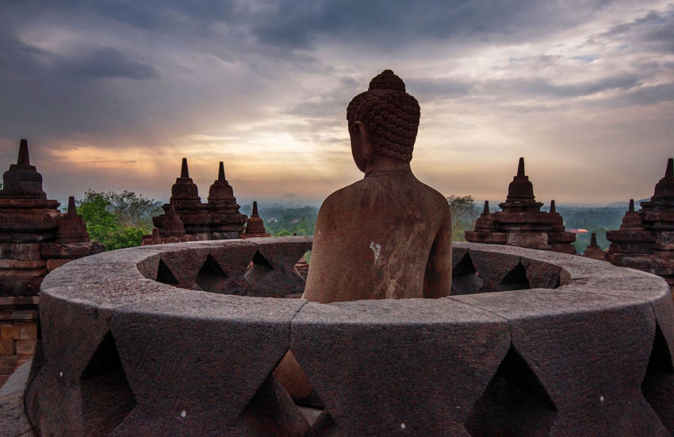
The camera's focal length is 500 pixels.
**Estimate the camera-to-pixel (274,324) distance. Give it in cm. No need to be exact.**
around 104cm

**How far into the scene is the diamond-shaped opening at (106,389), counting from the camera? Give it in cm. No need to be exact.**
around 117cm

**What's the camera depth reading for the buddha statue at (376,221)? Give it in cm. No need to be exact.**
around 158cm

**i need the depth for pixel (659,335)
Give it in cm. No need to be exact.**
around 121cm

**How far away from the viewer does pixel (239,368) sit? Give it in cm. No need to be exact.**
around 103cm

